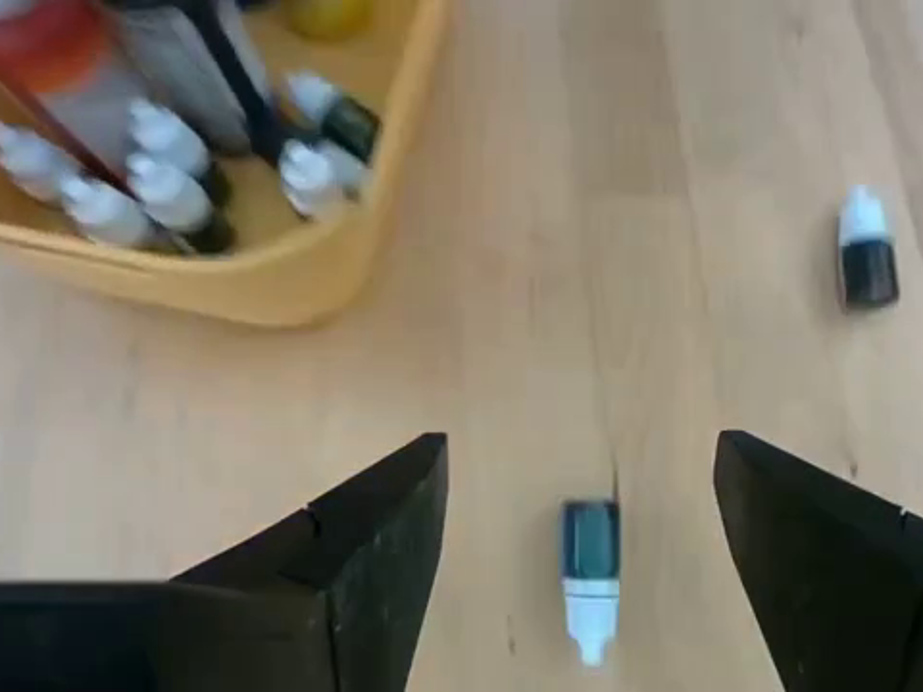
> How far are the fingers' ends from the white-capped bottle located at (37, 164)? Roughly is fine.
8 inches
